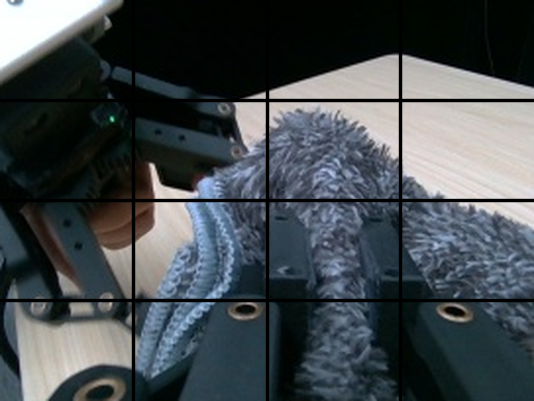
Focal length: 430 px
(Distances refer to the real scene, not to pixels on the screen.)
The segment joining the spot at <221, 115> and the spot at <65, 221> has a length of 75 mm.
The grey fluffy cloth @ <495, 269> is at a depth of 91 mm.
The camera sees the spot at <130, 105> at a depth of 186 mm.
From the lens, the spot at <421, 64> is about 650 mm away.
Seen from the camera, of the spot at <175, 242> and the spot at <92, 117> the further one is the spot at <175, 242>.
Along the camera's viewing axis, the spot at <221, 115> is 186 mm out.
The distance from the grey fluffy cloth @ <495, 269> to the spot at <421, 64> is 631 mm.
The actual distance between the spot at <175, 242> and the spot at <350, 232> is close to 277 mm.
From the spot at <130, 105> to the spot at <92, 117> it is 22 mm.
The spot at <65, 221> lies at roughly 162 mm from the camera.
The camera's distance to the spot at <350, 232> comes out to 91 mm.
